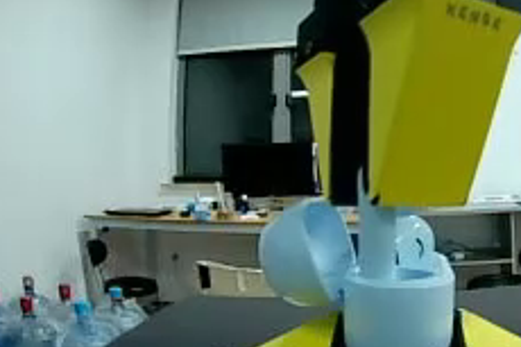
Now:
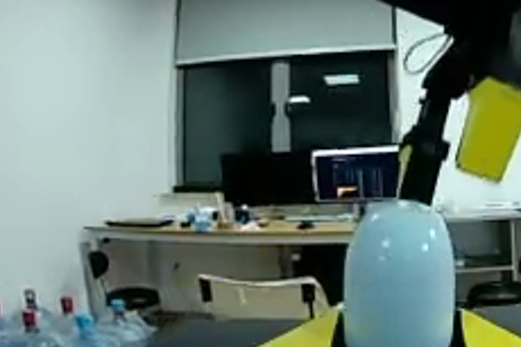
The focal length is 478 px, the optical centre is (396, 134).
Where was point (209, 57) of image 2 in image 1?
[211, 48]
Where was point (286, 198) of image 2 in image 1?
[286, 189]
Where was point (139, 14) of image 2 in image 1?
[141, 5]
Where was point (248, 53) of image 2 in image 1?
[249, 44]
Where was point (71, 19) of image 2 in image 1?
[73, 7]
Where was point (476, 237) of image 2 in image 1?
[476, 230]
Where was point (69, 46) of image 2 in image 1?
[71, 34]
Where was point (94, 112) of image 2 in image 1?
[95, 100]
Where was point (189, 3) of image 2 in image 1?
out of view
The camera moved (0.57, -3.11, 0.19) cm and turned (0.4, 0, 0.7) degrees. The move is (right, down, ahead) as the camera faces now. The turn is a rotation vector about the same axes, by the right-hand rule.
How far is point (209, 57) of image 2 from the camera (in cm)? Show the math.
In image 1: (211, 48)
Lens distortion: too large to triangulate
Depth by eye: about 312.6 cm
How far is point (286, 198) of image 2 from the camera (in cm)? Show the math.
In image 1: (286, 189)
Lens distortion: small
With the camera's turn undone = (286, 189) rotated by (-0.4, 0, -0.7) degrees = (287, 194)
Disparity in y = 194 - 198 = -4 px, too small to triangulate
Depth by eye: about 280.1 cm
